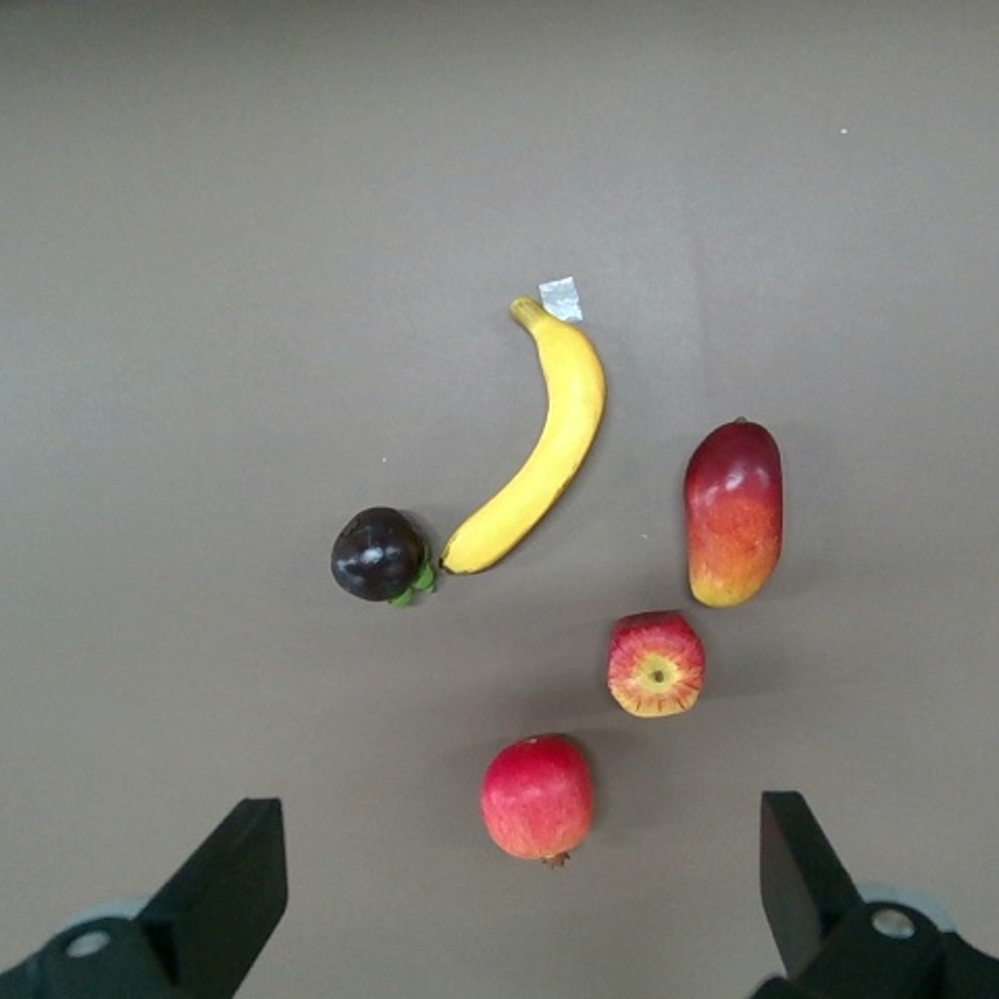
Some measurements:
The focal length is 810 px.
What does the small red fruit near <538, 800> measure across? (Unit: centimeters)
Around 7.3 centimeters, I'd say.

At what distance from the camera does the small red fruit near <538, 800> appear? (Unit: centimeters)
Roughly 52.2 centimeters from the viewpoint.

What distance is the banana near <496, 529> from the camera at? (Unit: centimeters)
It's about 52.9 centimeters away.

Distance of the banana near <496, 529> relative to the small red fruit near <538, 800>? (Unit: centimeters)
Around 17.7 centimeters.

